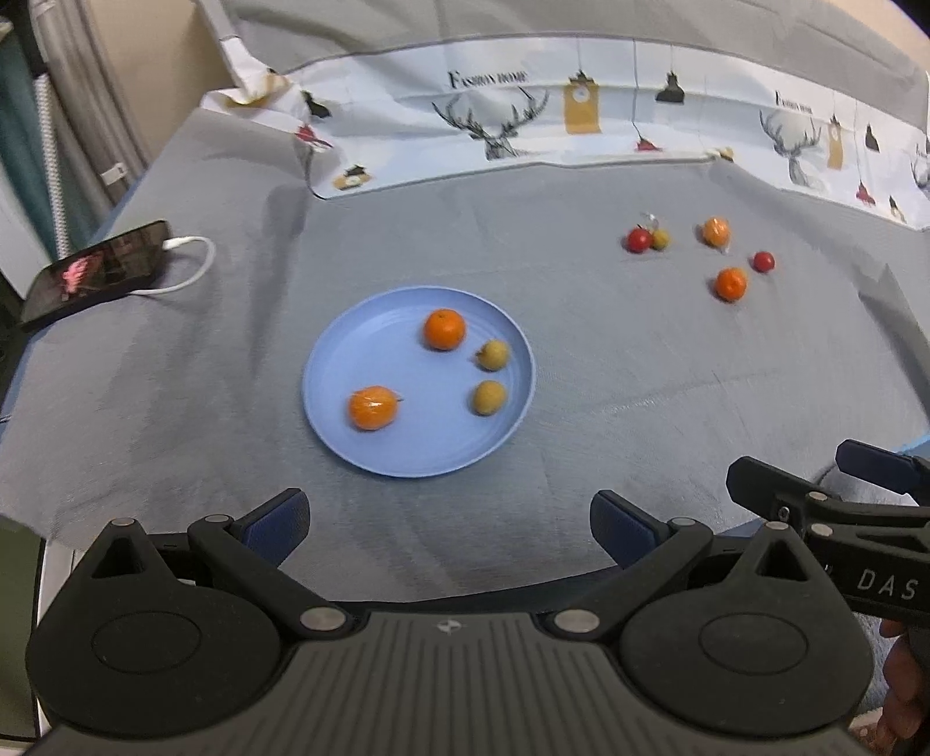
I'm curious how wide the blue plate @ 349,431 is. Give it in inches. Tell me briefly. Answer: The blue plate @ 349,431: about 7.8 inches.
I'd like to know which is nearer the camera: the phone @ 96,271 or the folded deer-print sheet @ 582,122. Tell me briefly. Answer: The phone sits closer.
